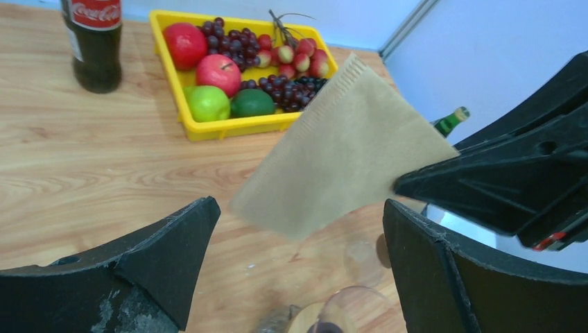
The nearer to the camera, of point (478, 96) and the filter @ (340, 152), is the filter @ (340, 152).
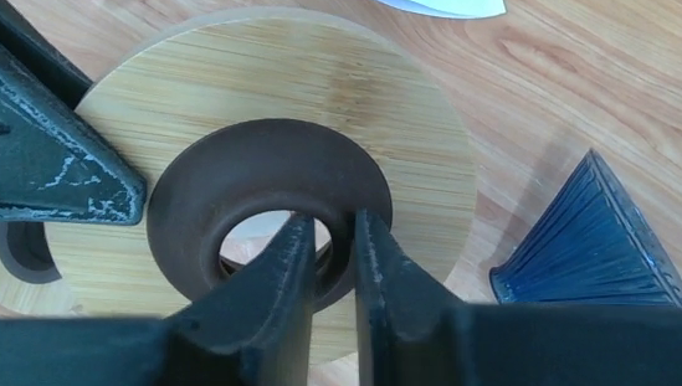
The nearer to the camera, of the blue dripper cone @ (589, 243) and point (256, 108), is point (256, 108).
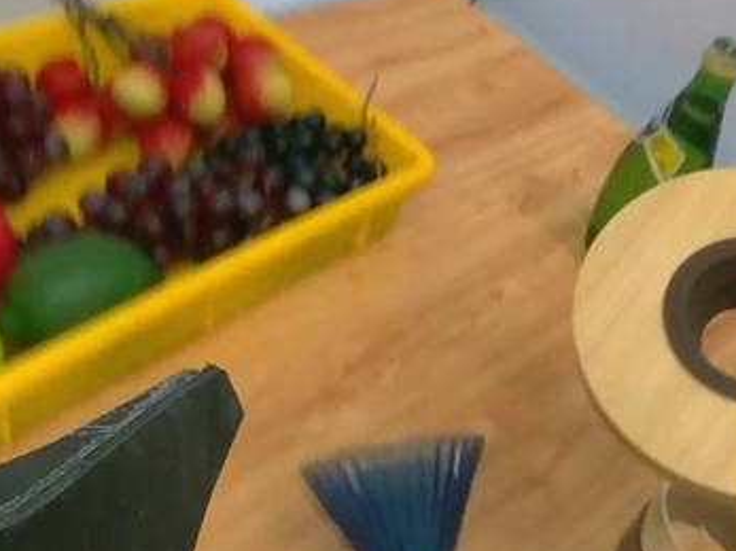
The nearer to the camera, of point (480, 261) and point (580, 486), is point (580, 486).
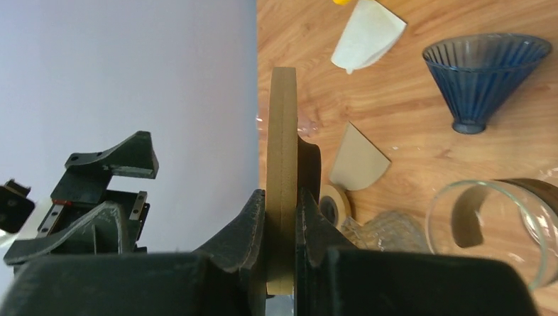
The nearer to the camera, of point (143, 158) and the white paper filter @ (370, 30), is point (143, 158).
